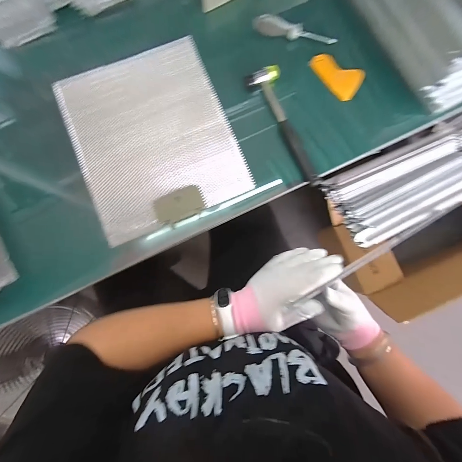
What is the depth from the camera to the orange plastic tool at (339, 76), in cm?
47.2
